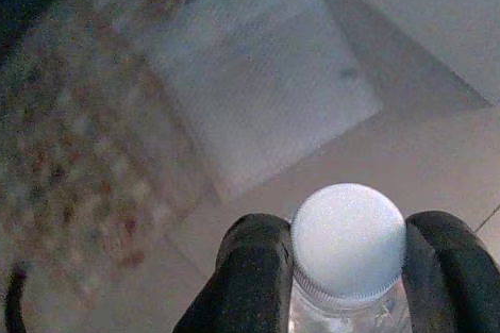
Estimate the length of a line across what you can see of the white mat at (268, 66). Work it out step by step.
Actual size ≈ 28.2 cm
Edges: (182, 114), (339, 29)
Size in pixels = sqrt((339 - 182)^2 + (114 - 29)^2) = 179 px
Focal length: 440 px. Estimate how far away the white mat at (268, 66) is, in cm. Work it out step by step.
Distance = focal length * actual size / size in pixels = 440 * 28.2 / 179 = 69.3 cm
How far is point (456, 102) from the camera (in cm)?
64.3
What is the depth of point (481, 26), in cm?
47.7
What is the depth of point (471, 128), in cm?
64.0
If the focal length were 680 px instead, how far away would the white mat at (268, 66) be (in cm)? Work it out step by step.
Distance = focal length * actual size / size in pixels = 680 * 28.2 / 179 = 107.1 cm
